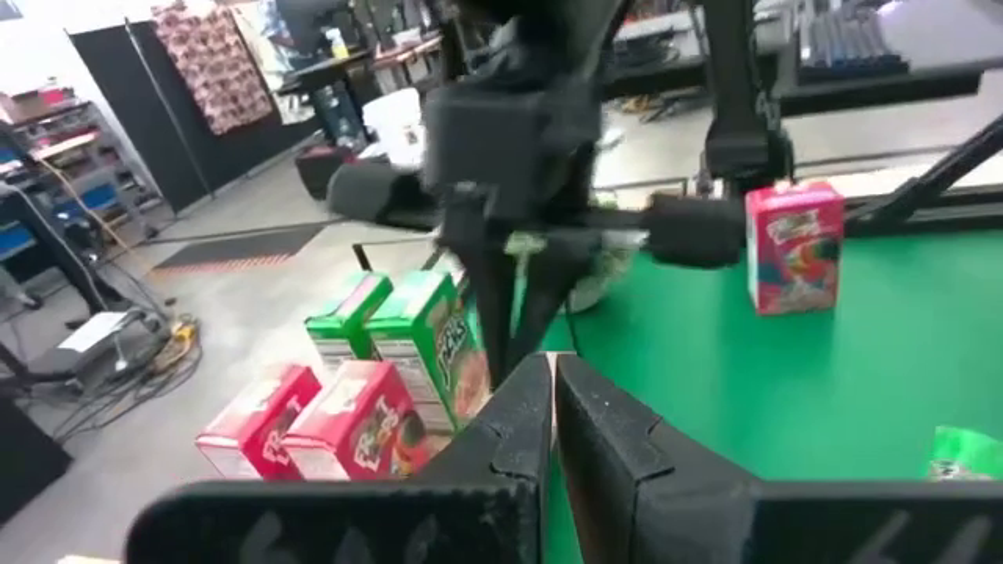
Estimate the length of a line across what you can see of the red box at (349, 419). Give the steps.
Real size ≈ 8.1 cm
Edge pixels: (296, 419), (419, 419)
Size in pixels = 419 - 296 = 123 px
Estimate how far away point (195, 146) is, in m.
4.89
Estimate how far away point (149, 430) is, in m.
2.07
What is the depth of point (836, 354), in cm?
44.8
